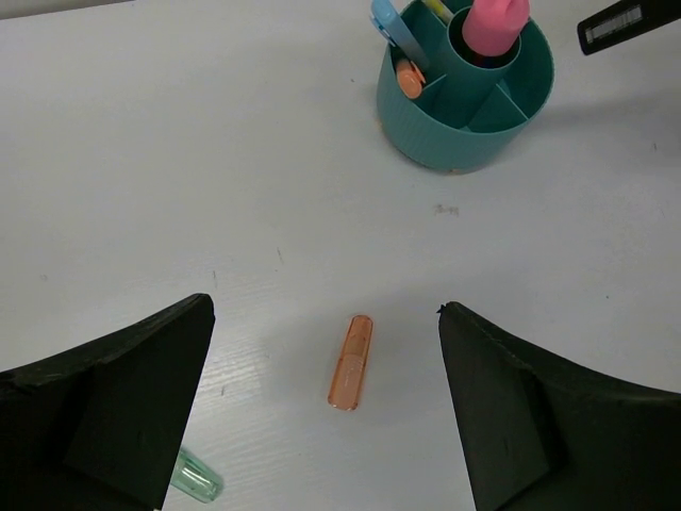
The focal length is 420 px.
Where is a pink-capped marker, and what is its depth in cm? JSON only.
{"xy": [495, 21], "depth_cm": 29.9}
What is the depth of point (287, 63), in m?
0.449
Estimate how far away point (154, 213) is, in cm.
40.1
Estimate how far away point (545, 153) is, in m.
0.453
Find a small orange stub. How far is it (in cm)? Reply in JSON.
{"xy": [348, 378], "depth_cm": 37.4}
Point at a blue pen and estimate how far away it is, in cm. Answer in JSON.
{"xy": [386, 20], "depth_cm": 30.7}
